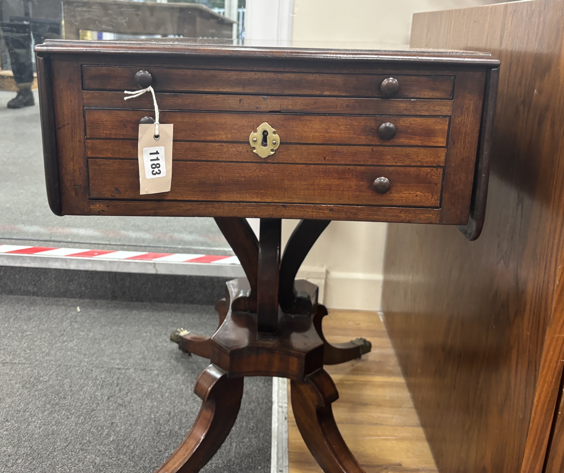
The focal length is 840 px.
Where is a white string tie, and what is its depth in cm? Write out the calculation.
Position in the image: (154, 103)
Edges: (138, 90), (158, 136)
Size in the image = sqrt((158 - 138)^2 + (136 - 90)^2) = 50 px
Actual size ≈ 5.3 cm
Depth = focal length * actual size / size in the image = 840 * 5.3 / 50 = 89.0 cm
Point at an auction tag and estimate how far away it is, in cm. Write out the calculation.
Position in the image: (155, 158)
Edges: (154, 125), (154, 193)
Size in the image = 193 - 125 = 68 px
Actual size ≈ 7.3 cm
Depth = focal length * actual size / size in the image = 840 * 7.3 / 68 = 90.2 cm
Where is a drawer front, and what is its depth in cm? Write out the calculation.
Position in the image: (268, 82)
Edges: (82, 77), (452, 88)
Size in the image = sqrt((452 - 82)^2 + (88 - 77)^2) = 370 px
Actual size ≈ 38.8 cm
Depth = focal length * actual size / size in the image = 840 * 38.8 / 370 = 88.1 cm
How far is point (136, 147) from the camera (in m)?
0.898
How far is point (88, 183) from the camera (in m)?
0.907
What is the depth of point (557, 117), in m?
0.850
